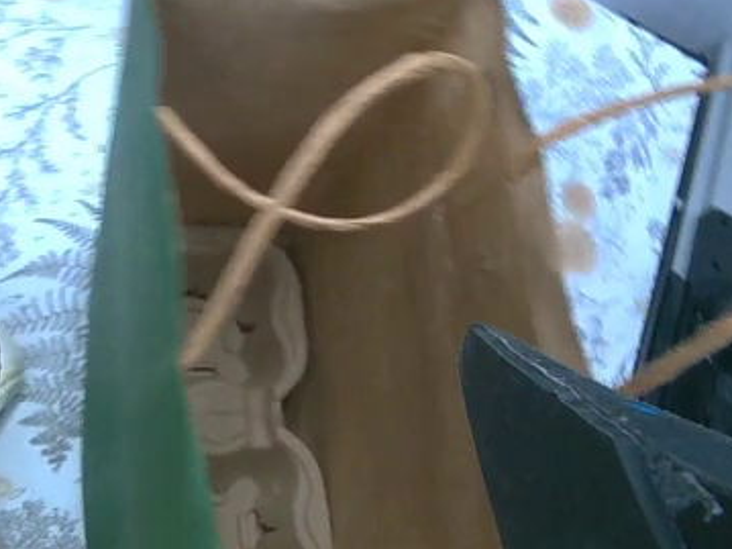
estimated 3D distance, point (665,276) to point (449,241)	14 inches
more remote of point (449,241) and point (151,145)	point (449,241)
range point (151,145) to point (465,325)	5 inches
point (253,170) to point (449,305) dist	5 inches
